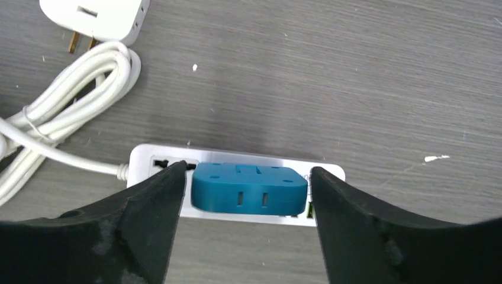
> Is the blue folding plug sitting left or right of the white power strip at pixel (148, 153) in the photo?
right
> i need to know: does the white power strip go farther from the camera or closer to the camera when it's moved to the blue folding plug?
closer
